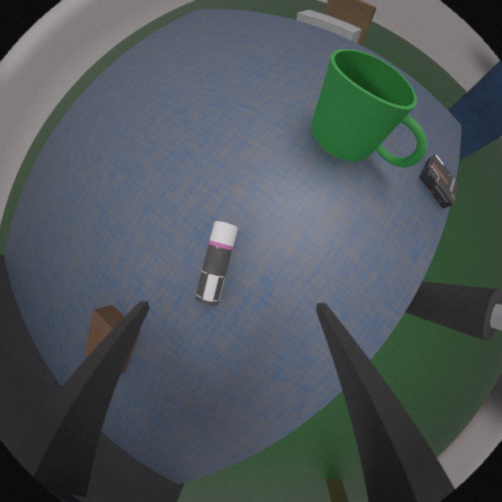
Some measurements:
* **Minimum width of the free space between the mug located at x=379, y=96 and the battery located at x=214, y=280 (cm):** 12.3
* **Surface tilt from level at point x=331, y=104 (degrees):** 90
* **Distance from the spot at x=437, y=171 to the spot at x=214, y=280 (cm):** 27.8
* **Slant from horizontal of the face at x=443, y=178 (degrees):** 0
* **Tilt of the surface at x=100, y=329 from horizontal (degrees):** 0
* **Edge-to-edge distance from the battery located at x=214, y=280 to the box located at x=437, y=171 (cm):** 22.7
